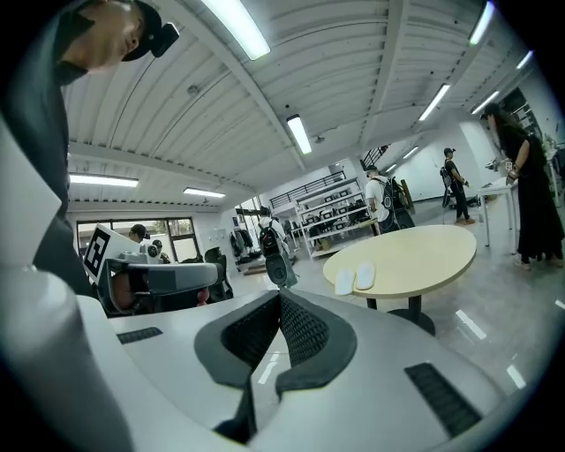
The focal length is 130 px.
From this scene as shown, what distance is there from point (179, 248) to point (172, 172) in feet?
8.975

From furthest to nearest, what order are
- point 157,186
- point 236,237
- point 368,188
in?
1. point 236,237
2. point 157,186
3. point 368,188

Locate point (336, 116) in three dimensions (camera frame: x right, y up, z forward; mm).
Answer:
(1159, 2193, 2180)

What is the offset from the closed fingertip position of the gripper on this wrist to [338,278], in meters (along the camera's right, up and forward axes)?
(0.317, -0.237, 0.541)

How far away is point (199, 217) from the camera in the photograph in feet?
14.904

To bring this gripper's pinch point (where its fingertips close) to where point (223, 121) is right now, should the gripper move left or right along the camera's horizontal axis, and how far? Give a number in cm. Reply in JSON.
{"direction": "left", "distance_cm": 85.2}

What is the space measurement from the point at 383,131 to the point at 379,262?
14.731 ft

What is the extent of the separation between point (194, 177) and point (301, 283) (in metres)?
3.171

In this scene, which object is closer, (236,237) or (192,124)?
(192,124)

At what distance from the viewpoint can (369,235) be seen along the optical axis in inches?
139.61

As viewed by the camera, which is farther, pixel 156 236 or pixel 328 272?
pixel 156 236

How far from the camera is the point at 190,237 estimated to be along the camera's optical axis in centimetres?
416.5

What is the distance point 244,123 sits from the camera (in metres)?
1.835

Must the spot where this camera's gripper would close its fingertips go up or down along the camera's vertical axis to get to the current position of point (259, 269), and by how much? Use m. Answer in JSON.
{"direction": "down", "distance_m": 1.470}

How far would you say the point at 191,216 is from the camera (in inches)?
171.56

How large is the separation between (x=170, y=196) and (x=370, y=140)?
6.175 m

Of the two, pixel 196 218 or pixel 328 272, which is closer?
pixel 328 272

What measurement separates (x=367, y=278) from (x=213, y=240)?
4.620 metres

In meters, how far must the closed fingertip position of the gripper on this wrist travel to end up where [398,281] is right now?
0.613

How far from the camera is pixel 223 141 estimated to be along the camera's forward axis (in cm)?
208.8

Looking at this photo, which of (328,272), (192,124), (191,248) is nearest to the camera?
(328,272)

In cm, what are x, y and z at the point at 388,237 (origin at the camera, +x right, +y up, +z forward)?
(95.5, -12.3, 98.1)

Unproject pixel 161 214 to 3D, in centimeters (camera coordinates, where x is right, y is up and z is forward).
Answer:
(-361.6, 27.4, 326.1)

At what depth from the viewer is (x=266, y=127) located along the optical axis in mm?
2081

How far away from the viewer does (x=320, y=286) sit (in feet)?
7.336

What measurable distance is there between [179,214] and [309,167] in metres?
4.627

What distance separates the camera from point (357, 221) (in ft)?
11.593
